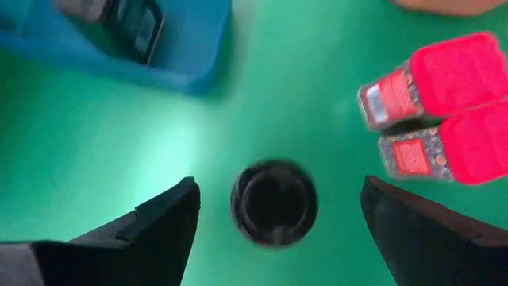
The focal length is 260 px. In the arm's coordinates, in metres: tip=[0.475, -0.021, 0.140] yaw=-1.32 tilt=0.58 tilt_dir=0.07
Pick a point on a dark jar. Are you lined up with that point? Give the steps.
Dark jar: at (273, 202)
Going straight down, the gripper lands at: (274, 191)
Error right in the image ≈ 0.000 m
Error up in the image ≈ -0.005 m
Image right, in the arm's axes = (cos(yaw), sin(yaw)) = (cos(-1.32), sin(-1.32)) = (0.248, -0.969)
Image up, in the arm's axes = (-sin(yaw), cos(yaw)) = (0.969, 0.248)
Move = error right × image right + error up × image up = 0.000 × (0.248, -0.969) + (-0.005) × (0.969, 0.248) = (-0.005, -0.001) m
Target = tip + move = (0.475, -0.021) + (-0.005, -0.001) = (0.470, -0.022) m
Length of the move = √((-0.005)² + (-0.001)²) = 0.005 m
Lined up (within 0.02 m)? 0.005 < 0.02, so yes
